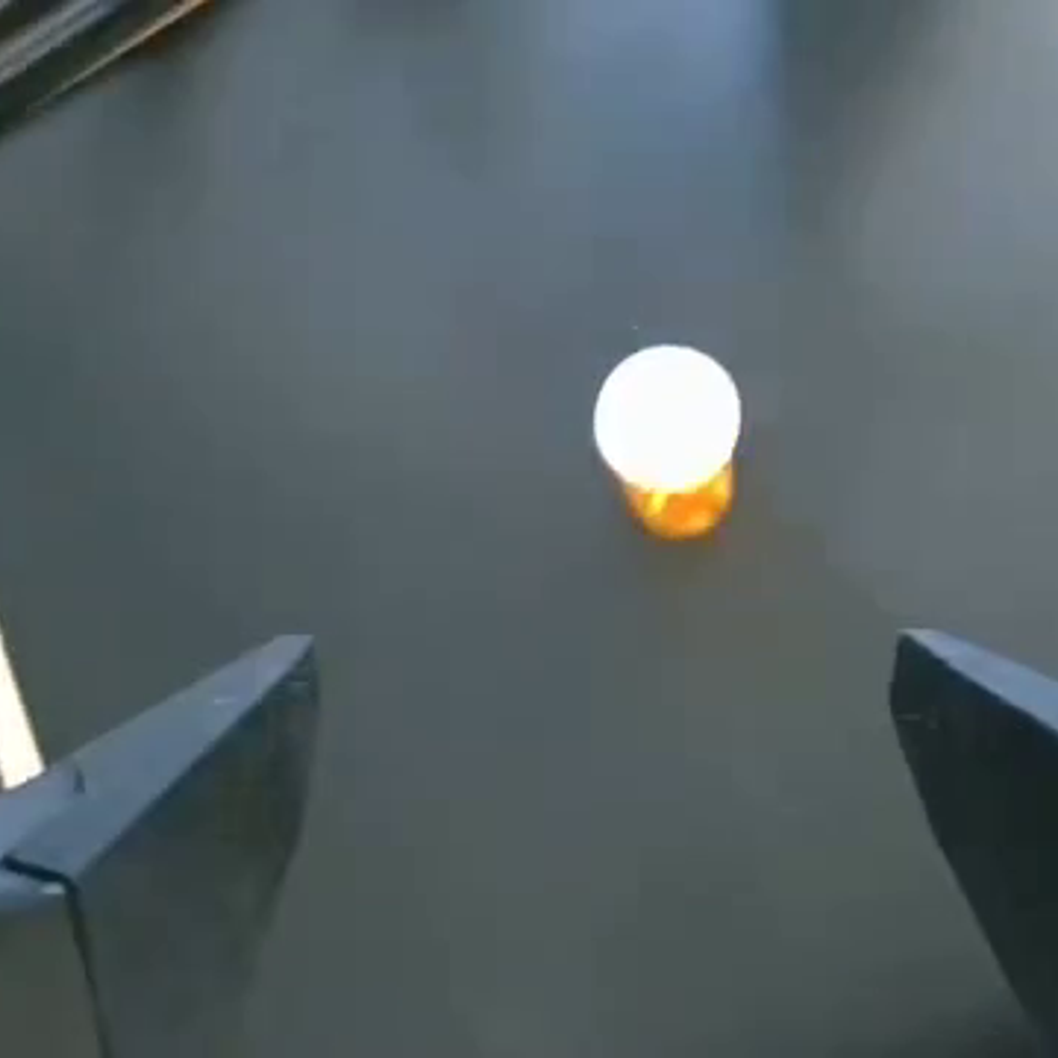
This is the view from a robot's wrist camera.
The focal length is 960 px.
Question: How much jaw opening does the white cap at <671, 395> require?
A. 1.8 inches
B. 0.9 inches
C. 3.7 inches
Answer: A. 1.8 inches

